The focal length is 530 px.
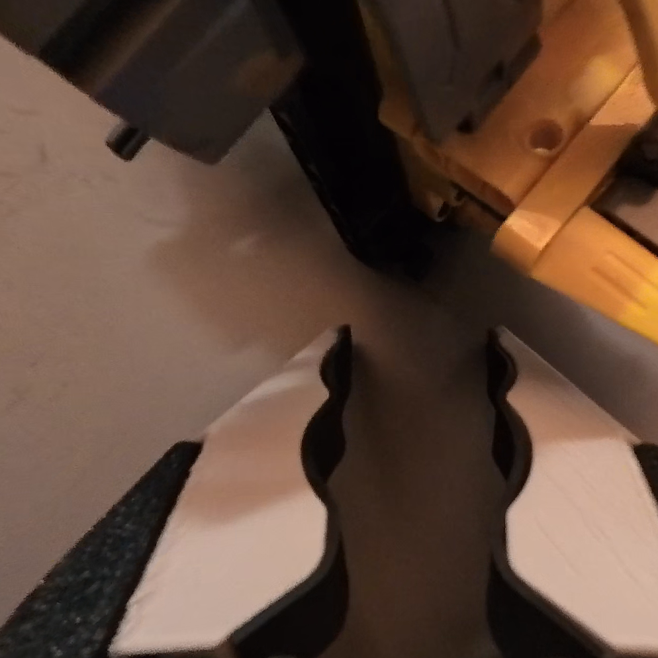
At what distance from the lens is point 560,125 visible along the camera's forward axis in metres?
0.087

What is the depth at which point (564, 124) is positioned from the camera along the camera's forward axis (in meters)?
0.087

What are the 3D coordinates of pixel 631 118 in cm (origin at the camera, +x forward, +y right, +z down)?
(8.3, 5.0, -3.4)

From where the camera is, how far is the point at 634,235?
80mm

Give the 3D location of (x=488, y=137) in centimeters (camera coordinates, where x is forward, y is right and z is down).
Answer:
(9.0, 2.8, -3.2)

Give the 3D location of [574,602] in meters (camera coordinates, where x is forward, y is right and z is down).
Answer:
(0.059, 0.031, 0.035)

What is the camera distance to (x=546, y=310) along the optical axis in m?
0.148

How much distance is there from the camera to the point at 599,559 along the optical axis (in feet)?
0.210

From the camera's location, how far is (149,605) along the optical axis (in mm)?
69

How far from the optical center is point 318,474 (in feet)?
0.285

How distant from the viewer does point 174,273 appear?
0.188m

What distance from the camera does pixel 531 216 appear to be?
0.084m

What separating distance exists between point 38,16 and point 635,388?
141 millimetres
